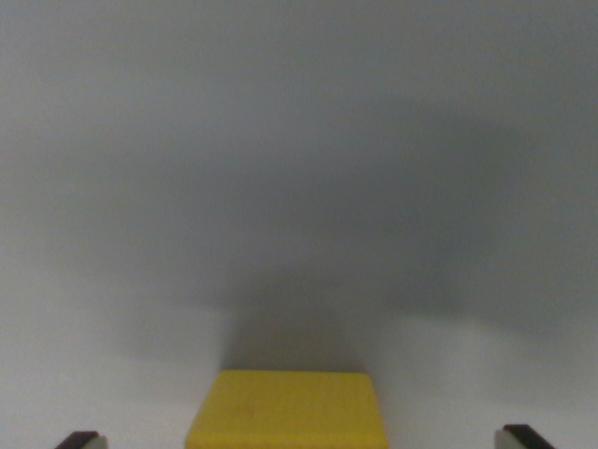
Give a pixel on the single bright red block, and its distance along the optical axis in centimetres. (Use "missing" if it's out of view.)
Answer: missing
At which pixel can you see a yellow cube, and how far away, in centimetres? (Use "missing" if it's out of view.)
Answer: (287, 414), 13.6 cm
